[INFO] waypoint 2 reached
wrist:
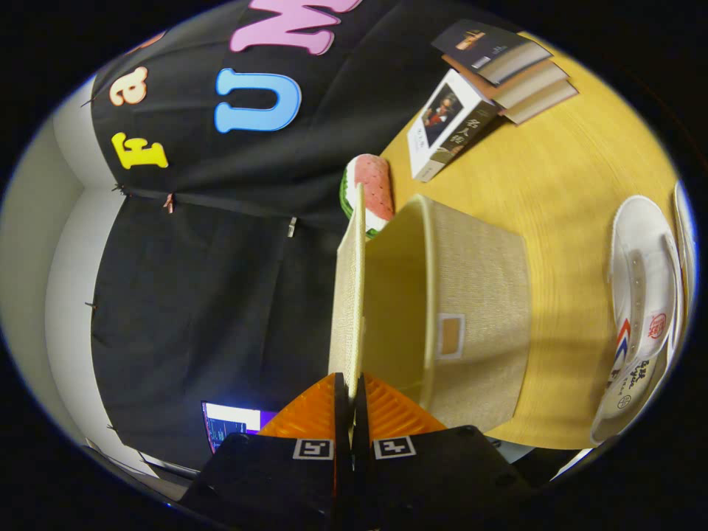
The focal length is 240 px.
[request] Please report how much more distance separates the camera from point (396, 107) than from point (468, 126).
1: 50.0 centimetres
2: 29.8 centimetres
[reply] 2
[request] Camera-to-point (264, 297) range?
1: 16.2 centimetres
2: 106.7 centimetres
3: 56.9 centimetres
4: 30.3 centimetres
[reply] 2
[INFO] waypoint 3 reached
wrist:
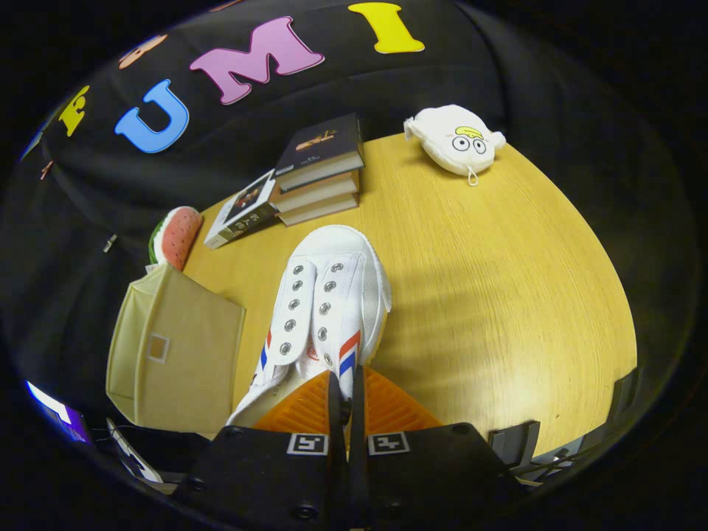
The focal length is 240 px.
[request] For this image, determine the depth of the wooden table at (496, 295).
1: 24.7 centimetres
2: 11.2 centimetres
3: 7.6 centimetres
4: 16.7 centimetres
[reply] 1
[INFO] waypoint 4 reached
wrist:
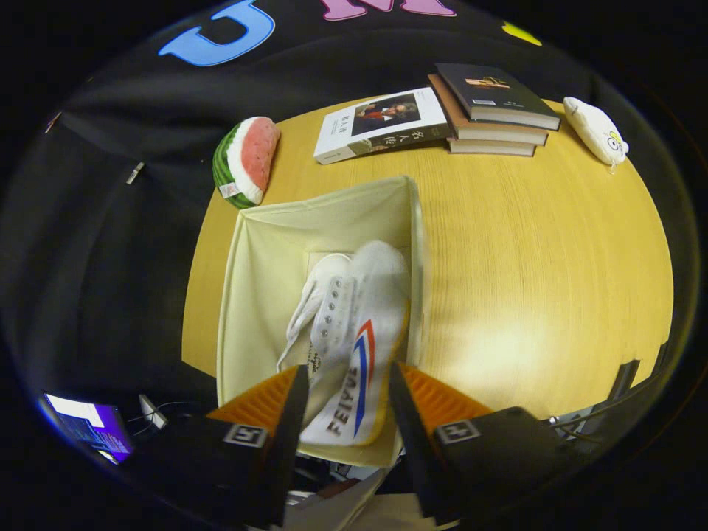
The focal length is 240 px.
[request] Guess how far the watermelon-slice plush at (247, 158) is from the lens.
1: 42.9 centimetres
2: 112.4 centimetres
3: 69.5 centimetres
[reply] 1
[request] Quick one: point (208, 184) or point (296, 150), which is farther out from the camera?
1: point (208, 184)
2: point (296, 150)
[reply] 1
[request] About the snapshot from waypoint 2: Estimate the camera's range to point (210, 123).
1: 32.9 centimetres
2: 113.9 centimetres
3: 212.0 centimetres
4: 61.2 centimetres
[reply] 4
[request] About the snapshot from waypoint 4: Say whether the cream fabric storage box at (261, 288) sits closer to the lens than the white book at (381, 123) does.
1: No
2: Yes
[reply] 2
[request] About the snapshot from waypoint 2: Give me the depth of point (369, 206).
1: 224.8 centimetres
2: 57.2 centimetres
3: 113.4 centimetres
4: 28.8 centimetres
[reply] 2
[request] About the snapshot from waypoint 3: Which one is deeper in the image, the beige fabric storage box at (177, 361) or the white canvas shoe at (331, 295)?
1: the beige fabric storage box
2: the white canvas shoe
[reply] 1
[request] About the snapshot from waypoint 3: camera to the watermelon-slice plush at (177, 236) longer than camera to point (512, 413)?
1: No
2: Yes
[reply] 2
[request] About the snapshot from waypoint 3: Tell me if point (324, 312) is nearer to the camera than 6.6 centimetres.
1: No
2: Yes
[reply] 1
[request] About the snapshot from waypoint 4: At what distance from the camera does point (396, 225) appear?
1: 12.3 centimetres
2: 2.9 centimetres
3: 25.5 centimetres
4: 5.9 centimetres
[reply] 3
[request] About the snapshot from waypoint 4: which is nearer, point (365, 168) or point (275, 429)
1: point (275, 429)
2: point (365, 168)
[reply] 1
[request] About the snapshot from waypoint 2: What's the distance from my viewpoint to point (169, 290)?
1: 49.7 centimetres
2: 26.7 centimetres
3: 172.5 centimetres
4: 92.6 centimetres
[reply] 4
